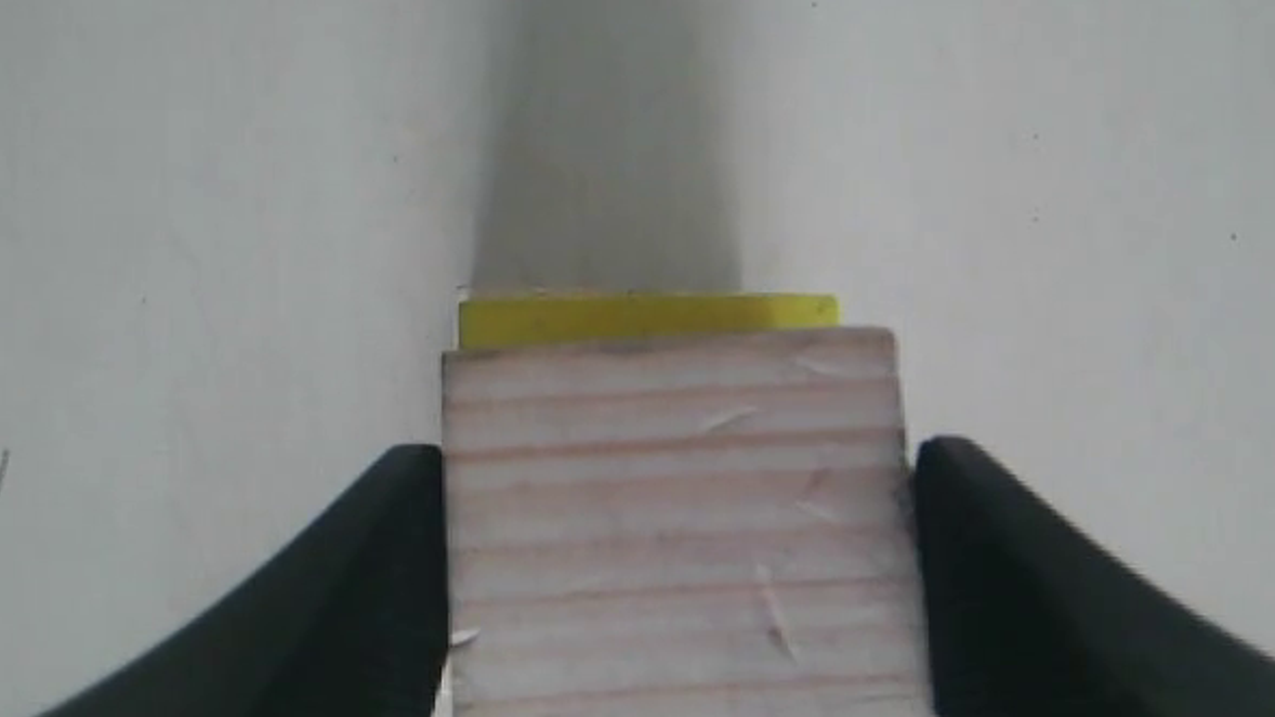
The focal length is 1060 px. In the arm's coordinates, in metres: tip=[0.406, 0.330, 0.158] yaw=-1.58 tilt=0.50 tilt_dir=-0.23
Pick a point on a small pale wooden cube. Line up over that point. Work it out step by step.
Small pale wooden cube: at (687, 585)
Going straight down, the gripper lands at: (681, 522)
Gap right in the picture ≈ -0.001 m
Gap up in the picture ≈ -0.005 m
Picture right, in the arm's axes = (cos(yaw), sin(yaw)) = (cos(-1.58), sin(-1.58)) = (-0.009, -1.000)
Picture up, in the arm's axes = (-sin(yaw), cos(yaw)) = (1.000, -0.009)
Move = gap right × picture right + gap up × picture up = -0.001 × (-0.009, -1.000) + (-0.005) × (1.000, -0.009) = (-0.005, 0.001) m
Goal = tip + move = (0.406, 0.330) + (-0.005, 0.001) = (0.401, 0.331) m
Distance to move = √((-0.005)² + 0.001²) = 0.005 m
Already lined up (within 0.02 m)? 0.005 < 0.02, so yes
